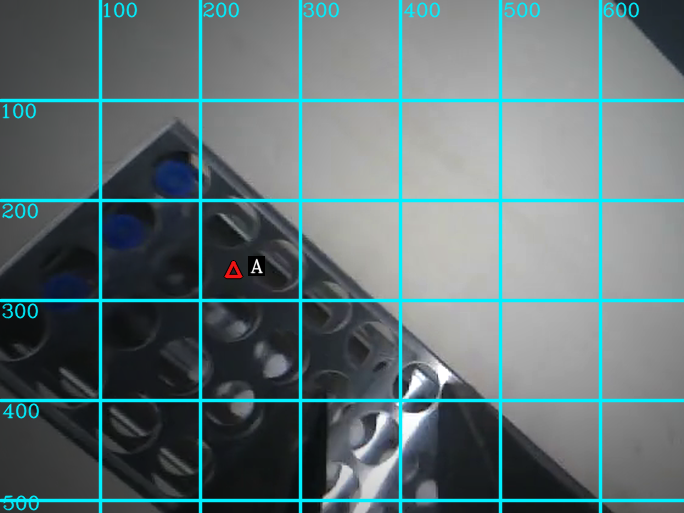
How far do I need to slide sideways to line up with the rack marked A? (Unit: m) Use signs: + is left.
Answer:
0.058
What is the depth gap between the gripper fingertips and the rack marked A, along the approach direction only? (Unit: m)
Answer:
0.116
